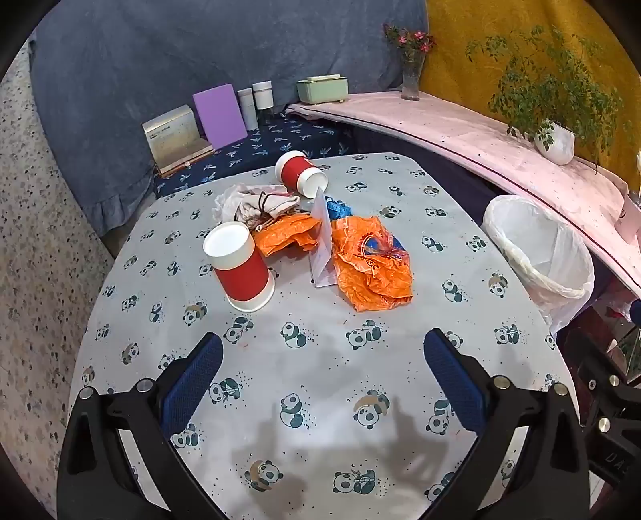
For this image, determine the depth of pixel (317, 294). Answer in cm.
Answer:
Pixel (317, 294) sits about 28 centimeters away.
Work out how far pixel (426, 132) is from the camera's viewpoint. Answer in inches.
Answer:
The camera is 21 inches from pixel (426, 132).
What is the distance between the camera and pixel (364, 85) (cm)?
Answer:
Its depth is about 105 centimeters.
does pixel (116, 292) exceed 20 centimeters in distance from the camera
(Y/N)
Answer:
Y.
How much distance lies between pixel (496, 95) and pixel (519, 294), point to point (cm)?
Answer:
~75 centimeters
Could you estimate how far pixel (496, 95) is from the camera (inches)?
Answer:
Pixel (496, 95) sits about 21 inches away.
